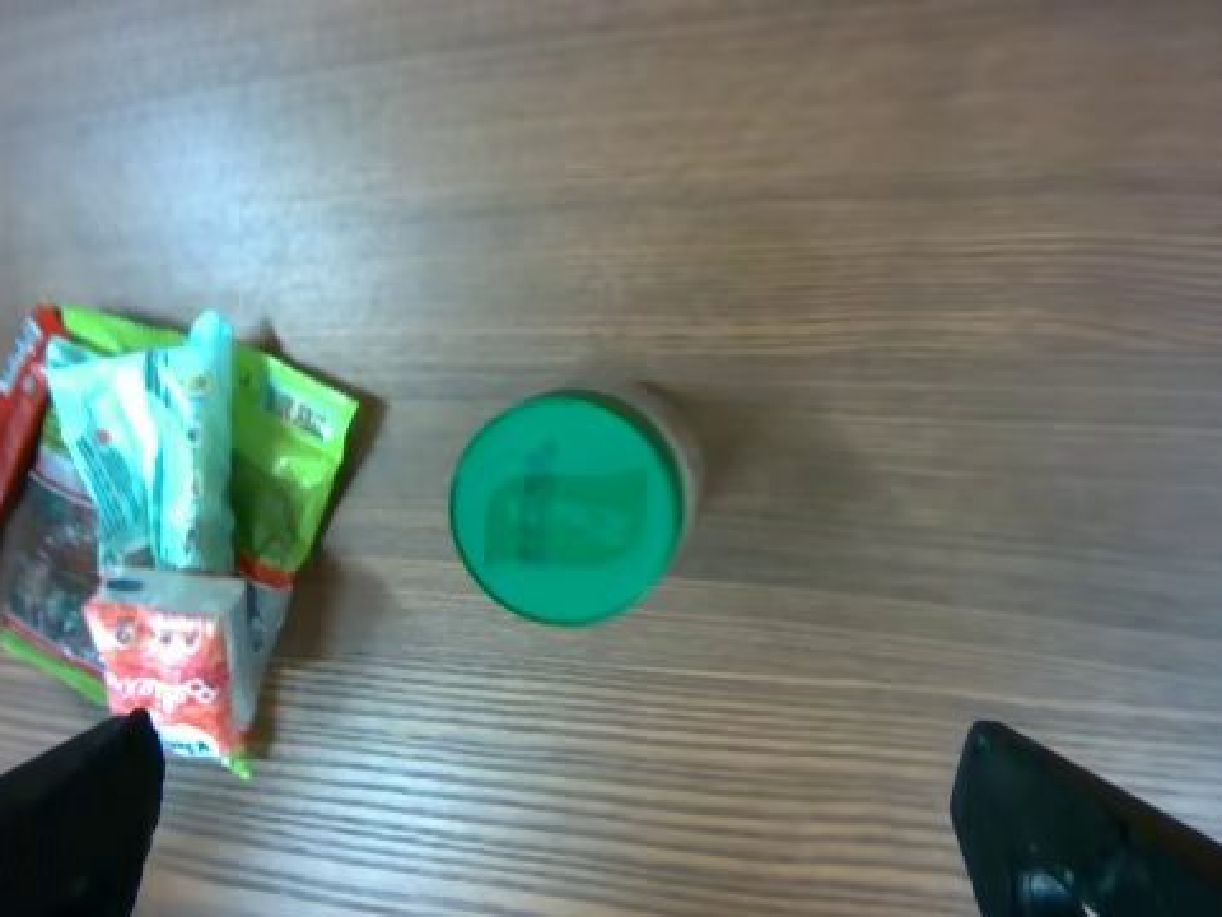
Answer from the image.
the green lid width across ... 6.5 cm
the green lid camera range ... 22.3 cm
